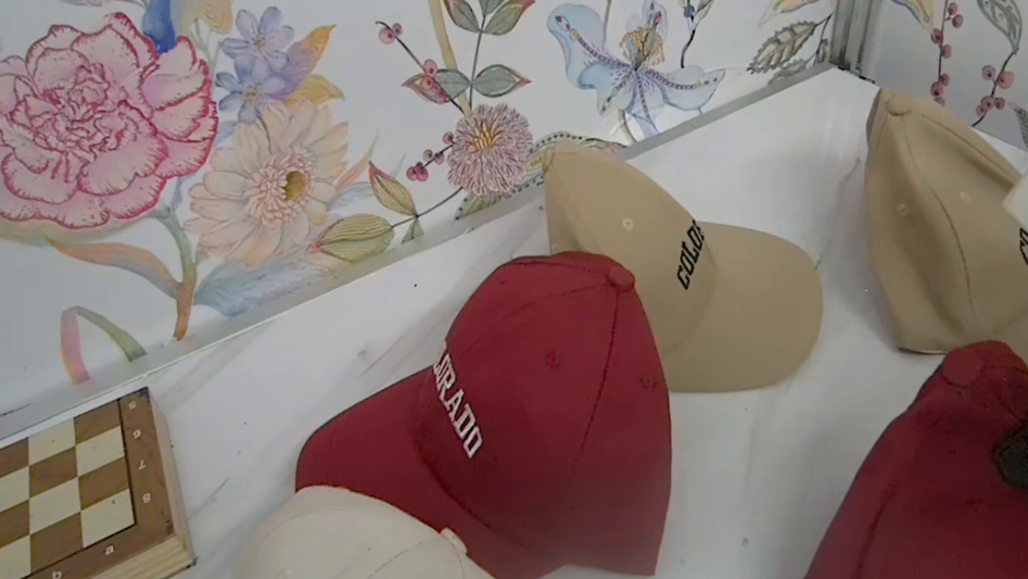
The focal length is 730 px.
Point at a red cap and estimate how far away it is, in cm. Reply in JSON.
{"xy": [514, 445], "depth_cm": 37.8}
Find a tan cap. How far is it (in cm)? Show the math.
Position in the image: (731, 287)
Edge pixels: (549, 228), (808, 353)
Span in pixels = sqrt((808 - 549)**2 + (353 - 228)**2) = 288 px
True span ~ 19.6 cm
Distance from the camera = focal length * true span / span in pixels = 730 * 19.6 / 288 = 49.7 cm
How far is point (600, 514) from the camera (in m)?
0.38
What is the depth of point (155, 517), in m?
0.40
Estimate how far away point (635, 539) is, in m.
0.38
